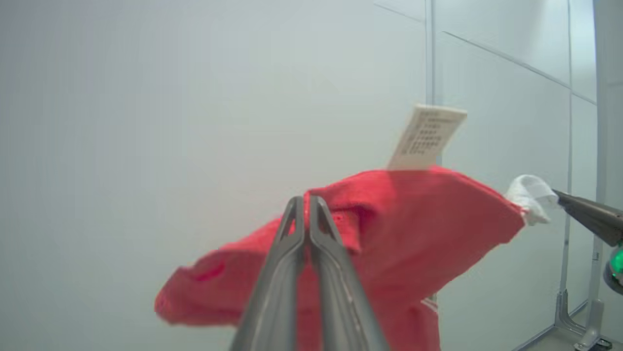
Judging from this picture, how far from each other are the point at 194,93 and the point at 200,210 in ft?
0.568

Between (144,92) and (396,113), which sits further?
(396,113)

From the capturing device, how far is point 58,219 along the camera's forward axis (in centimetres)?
28.8

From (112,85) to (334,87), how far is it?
0.332 metres

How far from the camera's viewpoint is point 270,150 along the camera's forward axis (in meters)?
0.405

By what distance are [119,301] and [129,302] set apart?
14 millimetres

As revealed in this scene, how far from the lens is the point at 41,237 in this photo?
0.281 m

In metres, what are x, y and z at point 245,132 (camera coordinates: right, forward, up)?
(-0.101, 0.380, 0.060)

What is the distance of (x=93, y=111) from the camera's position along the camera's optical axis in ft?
0.941

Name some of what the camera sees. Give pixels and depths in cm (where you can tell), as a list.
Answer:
- white care label (428, 136)
- pale wall (146, 98): 31.2 cm

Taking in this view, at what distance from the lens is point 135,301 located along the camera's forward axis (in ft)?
1.124

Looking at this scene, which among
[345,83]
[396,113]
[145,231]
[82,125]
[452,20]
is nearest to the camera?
[82,125]

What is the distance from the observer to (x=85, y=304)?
1.029ft

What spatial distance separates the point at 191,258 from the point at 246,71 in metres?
0.302

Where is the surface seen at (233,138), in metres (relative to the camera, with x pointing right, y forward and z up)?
(-0.118, 0.373, 0.050)

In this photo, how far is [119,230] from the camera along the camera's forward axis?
0.323 m

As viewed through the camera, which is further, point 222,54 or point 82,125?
point 222,54

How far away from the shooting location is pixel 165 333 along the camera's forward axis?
36.8 centimetres
